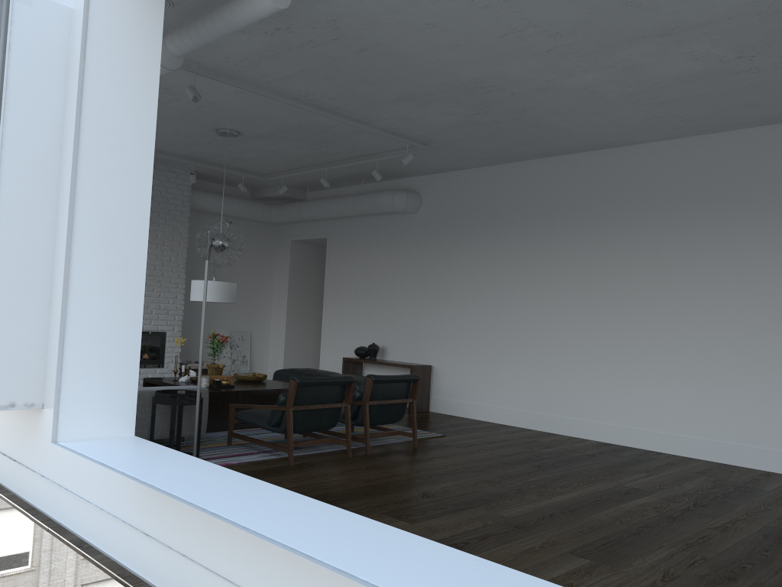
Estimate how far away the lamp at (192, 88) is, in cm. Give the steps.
Edges: (193, 73), (198, 102)
Physical size ≈ 24.2 cm
Size in pixels = √((198 - 193)² + (102 - 73)²) = 29 px
Focal length ≈ 680 px
Distance from the camera = focal length × physical size / size in pixels = 680 × 24.2 / 29 = 567.4 cm
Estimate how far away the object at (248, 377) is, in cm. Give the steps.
Edges: (234, 377), (267, 377)
Physical size ≈ 38.1 cm
Size in pixels = 267 - 234 = 33 px
Distance from the camera = focal length × physical size / size in pixels = 680 × 38.1 / 33 = 785.1 cm
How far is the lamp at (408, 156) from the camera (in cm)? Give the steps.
Edges: (408, 145), (401, 163)
Physical size ≈ 21.1 cm
Size in pixels = √((408 - 401)² + (163 - 145)²) = 19 px
Distance from the camera = focal length × physical size / size in pixels = 680 × 21.1 / 19 = 755.2 cm
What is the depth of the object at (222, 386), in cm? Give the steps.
Edges: (209, 387), (234, 386)
Physical size ≈ 25.5 cm
Size in pixels = √((234 - 209)² + (387 - 386)²) = 25 px
Distance from the camera = focal length × physical size / size in pixels = 680 × 25.5 / 25 = 693.6 cm
